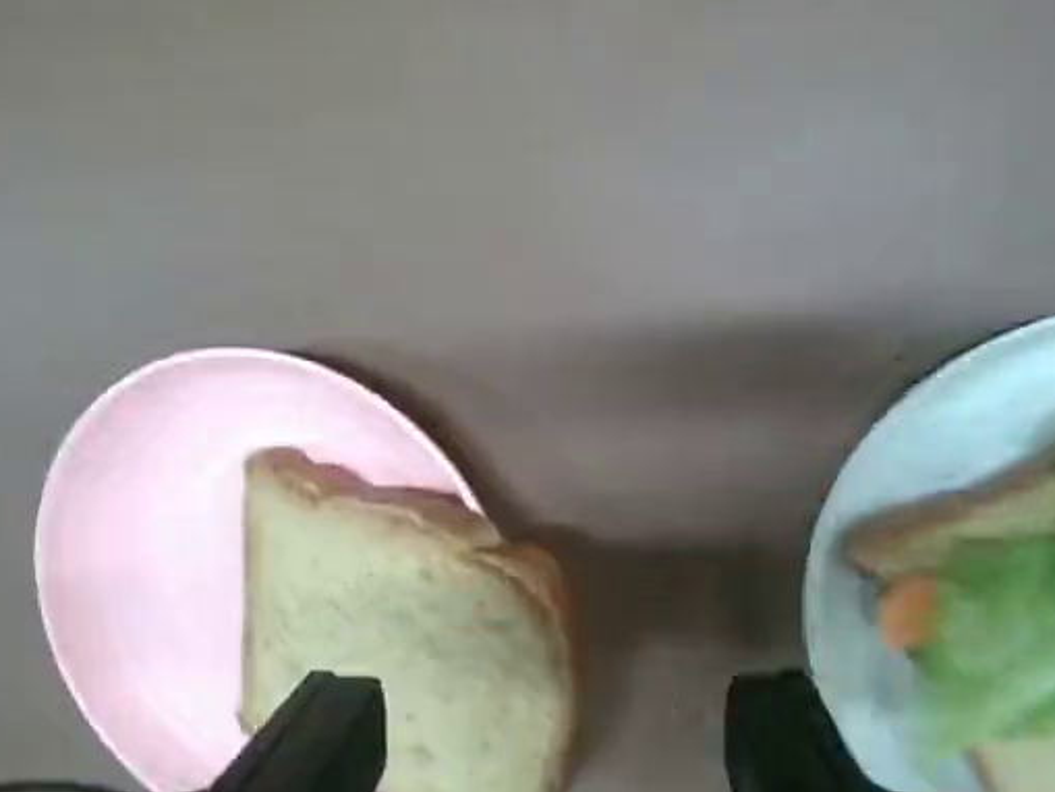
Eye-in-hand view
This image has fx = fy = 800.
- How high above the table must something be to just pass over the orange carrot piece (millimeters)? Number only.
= 36
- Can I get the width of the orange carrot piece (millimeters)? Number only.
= 17
